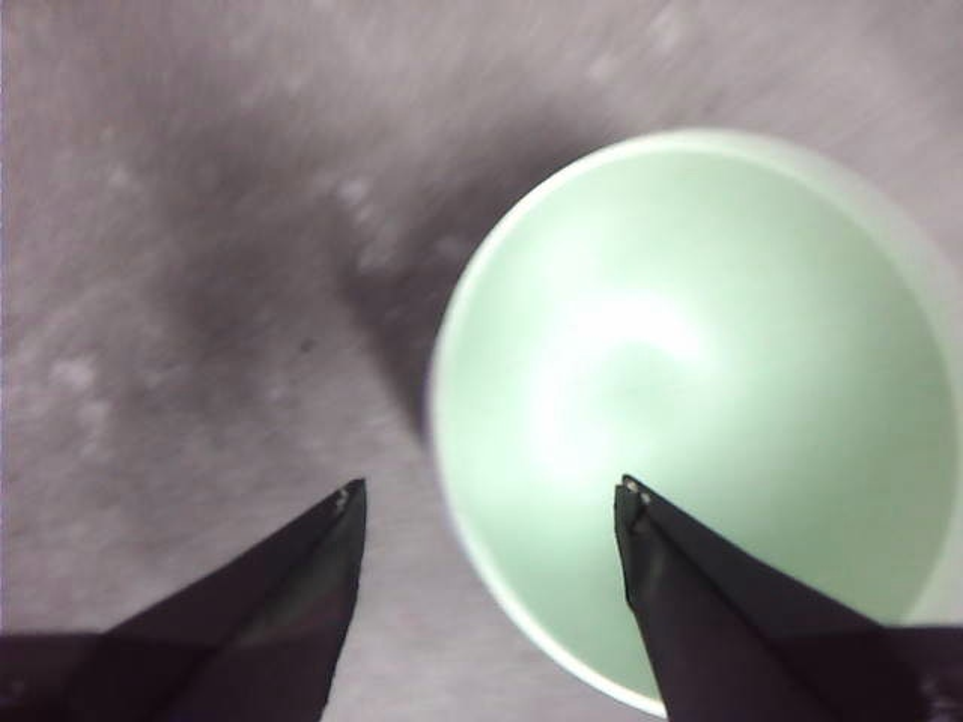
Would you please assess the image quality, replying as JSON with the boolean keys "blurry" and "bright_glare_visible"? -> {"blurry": true, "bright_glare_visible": true}
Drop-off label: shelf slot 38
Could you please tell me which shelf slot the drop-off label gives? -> The drop-off label gives shelf slot 38.
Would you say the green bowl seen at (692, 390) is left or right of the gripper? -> From what I can see, right.
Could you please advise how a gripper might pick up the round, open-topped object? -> Pinch its rim gently.
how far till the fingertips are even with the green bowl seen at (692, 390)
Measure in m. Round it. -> Approx. 0.14 m.
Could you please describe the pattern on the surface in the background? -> The surface has a mottled, blotchy pattern of darker and paler greyish patches.
